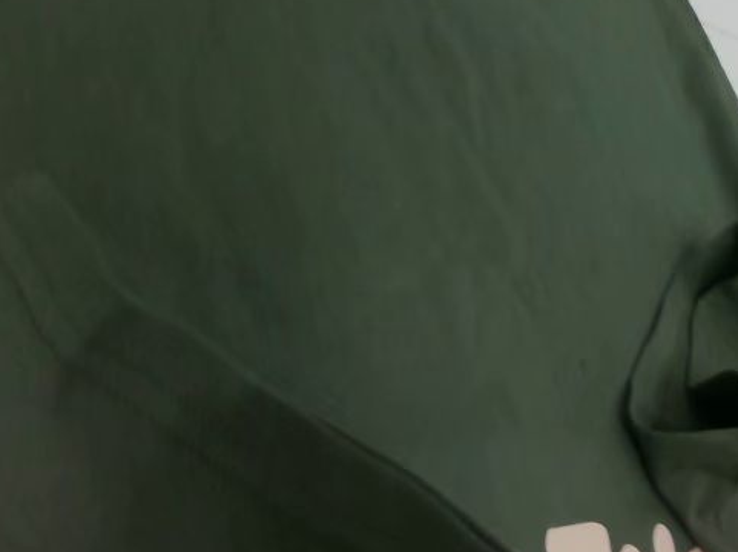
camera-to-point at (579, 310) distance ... 35.0 cm.
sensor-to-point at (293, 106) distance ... 29.2 cm.
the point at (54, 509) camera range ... 19.5 cm.
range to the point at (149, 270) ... 23.4 cm.
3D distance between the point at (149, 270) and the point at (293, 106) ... 8.4 cm.
